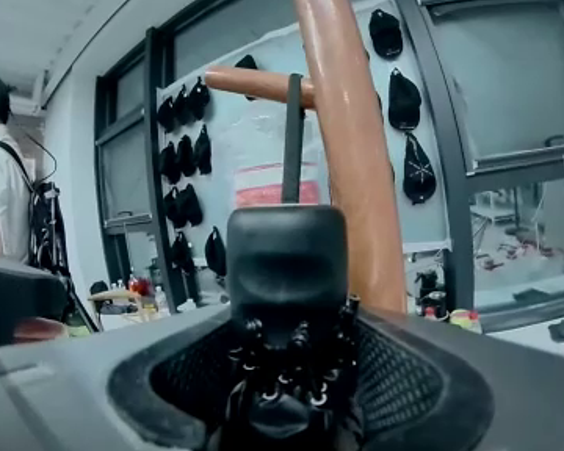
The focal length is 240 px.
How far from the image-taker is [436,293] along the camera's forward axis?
0.849m

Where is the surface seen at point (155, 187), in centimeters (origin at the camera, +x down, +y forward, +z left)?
(-24.1, 148.4, 85.3)

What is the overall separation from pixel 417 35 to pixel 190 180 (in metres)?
1.449

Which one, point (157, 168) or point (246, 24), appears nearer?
point (246, 24)

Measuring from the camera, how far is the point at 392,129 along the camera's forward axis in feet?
2.942

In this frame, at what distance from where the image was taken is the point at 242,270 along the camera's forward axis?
88mm

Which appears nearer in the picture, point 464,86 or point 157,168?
point 464,86

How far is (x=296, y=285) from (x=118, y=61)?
270.0 centimetres

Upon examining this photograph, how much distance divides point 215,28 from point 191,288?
6.062ft

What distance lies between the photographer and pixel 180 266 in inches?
60.84

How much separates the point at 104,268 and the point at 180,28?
7.147 feet

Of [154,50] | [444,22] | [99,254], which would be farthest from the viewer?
[99,254]

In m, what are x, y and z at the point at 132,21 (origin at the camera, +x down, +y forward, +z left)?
(-1.513, 1.242, 1.182)

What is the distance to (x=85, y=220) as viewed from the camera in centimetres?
181.6

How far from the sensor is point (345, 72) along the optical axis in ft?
0.302

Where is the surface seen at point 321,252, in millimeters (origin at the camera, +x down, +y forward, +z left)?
(10, 81, -14)

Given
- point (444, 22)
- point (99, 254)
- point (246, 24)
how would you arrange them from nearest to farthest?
1. point (444, 22)
2. point (246, 24)
3. point (99, 254)

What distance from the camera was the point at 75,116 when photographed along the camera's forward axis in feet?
5.550

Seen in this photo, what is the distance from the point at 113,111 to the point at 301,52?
6.712 feet

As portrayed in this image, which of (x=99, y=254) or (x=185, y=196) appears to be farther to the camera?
(x=99, y=254)

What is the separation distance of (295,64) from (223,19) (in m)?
0.791

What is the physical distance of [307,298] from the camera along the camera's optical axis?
84 mm

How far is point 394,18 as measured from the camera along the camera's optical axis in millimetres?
735
